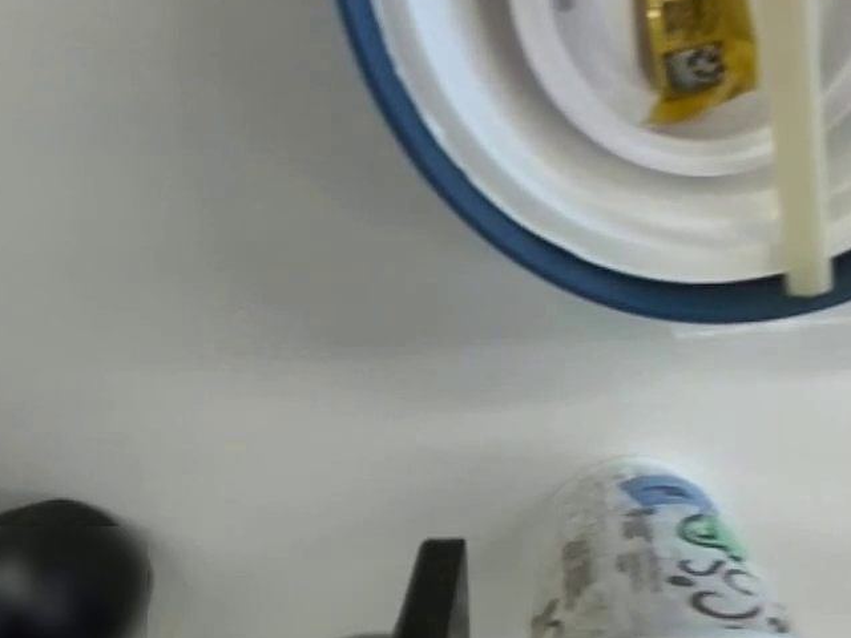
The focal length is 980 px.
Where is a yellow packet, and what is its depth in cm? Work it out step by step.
Location: (700, 35)
Endpoints: (649, 44), (752, 35)
Size in pixels = √((752 − 649)² + (44 − 35)²) = 103 px
Actual size ≈ 2.4 cm
Depth = focal length × actual size / size in pixels = 980 × 2.4 / 103 = 22.8 cm
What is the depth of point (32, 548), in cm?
28.1
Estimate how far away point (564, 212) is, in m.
0.226
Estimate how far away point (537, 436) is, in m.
0.315
